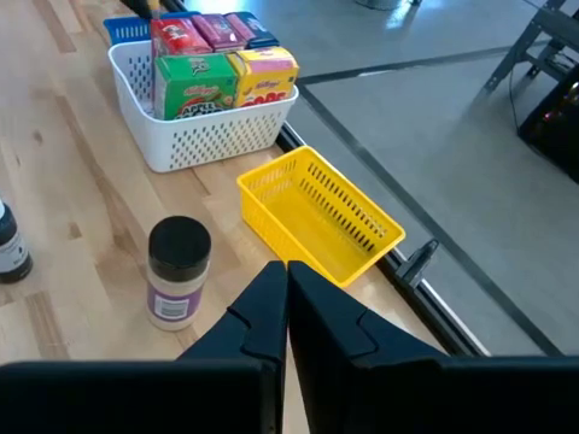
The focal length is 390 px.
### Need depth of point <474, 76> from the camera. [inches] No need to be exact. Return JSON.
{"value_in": 111}

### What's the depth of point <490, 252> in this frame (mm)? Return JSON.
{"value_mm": 1769}

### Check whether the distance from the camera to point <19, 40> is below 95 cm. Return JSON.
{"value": true}

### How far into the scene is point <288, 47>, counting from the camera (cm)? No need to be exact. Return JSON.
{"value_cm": 244}

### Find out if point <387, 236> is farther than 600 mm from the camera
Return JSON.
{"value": false}

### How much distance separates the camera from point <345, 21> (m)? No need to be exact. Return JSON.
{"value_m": 2.88}

